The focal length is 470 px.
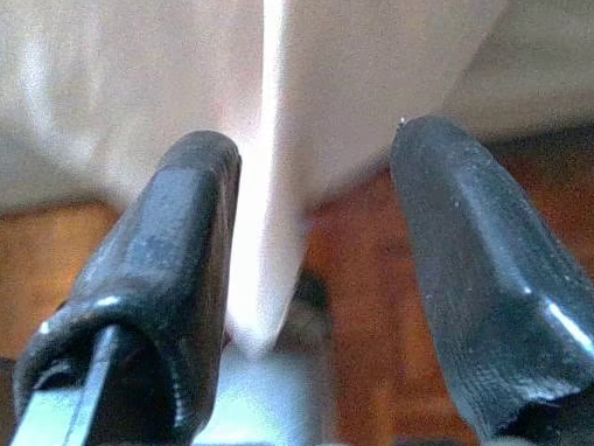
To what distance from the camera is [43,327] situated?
0.204 feet

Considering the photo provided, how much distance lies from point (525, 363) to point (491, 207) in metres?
0.020

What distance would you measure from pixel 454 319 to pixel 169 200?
0.045 metres

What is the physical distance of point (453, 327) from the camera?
0.070m

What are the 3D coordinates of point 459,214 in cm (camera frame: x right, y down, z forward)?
(2.3, -0.1, 6.6)

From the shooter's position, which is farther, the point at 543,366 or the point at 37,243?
the point at 37,243

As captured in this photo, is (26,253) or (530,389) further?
(26,253)

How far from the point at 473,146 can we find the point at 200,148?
4.6 cm

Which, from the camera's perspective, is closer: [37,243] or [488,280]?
[488,280]

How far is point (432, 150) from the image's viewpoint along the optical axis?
7.8cm

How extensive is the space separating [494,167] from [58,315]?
0.212ft

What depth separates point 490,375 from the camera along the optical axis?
0.206ft

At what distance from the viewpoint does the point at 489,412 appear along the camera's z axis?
0.064m

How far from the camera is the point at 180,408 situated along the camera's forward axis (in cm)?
6.6

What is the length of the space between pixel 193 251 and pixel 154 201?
0.011 meters

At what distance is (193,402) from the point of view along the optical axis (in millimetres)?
66

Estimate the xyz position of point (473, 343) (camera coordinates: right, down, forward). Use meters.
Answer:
(0.024, 0.017, 0.065)

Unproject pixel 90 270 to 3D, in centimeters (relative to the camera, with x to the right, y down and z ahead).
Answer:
(-2.7, 0.6, 6.2)

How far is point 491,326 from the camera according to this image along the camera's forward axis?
6.0 centimetres

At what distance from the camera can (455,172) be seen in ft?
0.230
